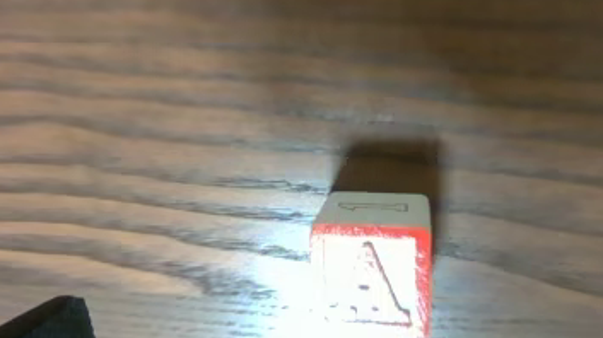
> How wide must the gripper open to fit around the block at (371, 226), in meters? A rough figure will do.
0.03 m
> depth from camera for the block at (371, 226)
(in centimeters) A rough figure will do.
13 cm
